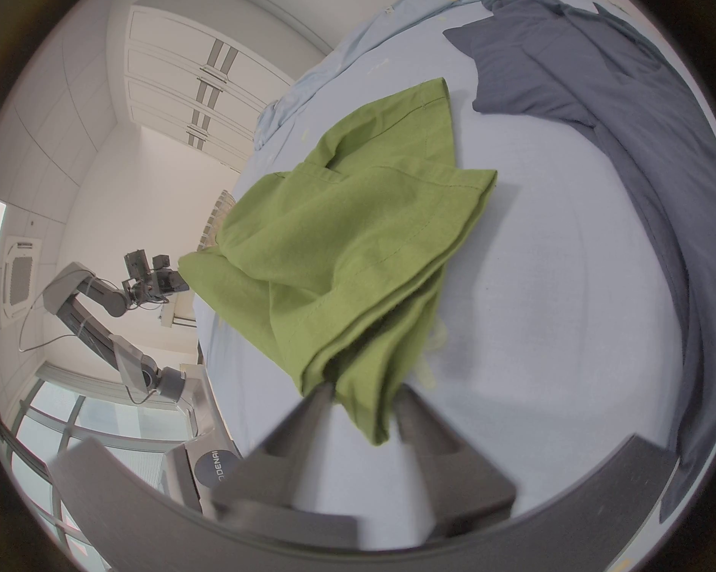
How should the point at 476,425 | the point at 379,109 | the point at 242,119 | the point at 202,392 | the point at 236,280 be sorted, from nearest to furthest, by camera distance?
the point at 476,425, the point at 379,109, the point at 236,280, the point at 202,392, the point at 242,119

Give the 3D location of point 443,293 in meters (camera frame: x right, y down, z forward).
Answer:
(0.040, 0.003, 0.089)

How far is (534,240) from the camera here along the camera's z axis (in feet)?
0.218

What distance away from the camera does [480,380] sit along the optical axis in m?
0.068

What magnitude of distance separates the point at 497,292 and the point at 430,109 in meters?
0.147

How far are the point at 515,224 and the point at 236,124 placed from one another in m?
2.069

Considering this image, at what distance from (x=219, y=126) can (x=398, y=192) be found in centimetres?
214.7

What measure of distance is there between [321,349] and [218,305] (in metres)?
0.174

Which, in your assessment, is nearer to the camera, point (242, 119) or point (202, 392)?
point (202, 392)

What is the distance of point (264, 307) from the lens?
16.6 cm

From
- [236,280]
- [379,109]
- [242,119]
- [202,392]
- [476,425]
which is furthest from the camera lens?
[242,119]

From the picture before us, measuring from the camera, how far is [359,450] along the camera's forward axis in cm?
9.2

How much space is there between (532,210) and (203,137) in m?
2.465

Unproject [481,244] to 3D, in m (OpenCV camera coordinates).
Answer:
(0.058, -0.020, 0.082)

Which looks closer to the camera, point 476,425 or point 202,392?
point 476,425

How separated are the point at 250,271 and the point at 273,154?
0.539m

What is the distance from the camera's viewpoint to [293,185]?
0.614ft

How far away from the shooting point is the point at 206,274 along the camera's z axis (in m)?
0.211

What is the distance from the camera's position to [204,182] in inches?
68.65

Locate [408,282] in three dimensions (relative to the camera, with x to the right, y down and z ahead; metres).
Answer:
(0.020, -0.001, 0.078)

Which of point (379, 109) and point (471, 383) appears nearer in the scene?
point (471, 383)

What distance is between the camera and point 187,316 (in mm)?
2349

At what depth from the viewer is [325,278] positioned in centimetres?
12.8
